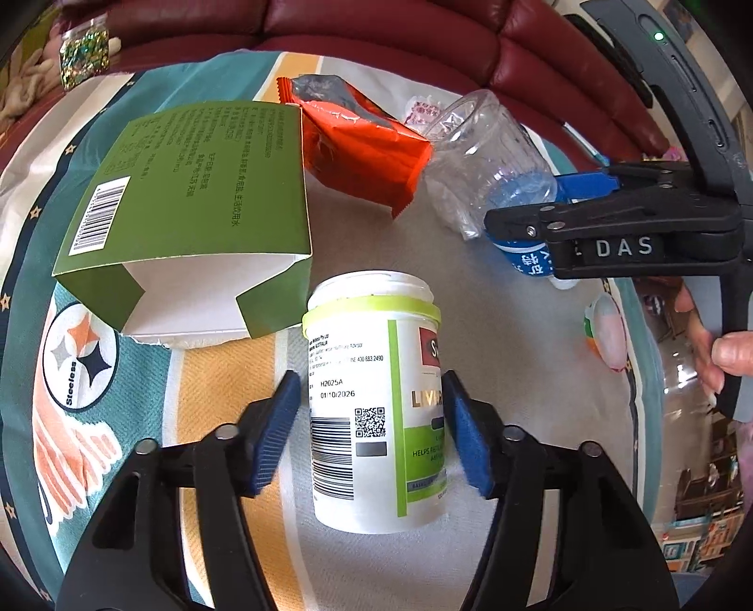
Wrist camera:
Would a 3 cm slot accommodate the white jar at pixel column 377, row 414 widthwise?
No

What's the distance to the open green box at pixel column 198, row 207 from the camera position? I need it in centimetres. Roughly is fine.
That's 8 cm.

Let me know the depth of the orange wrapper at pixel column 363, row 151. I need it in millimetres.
It's about 121 mm away.

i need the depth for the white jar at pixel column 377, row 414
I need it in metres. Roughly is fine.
About 0.08 m from the camera.

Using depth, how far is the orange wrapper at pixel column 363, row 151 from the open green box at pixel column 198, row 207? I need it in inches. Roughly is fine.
My estimate is 3 in.

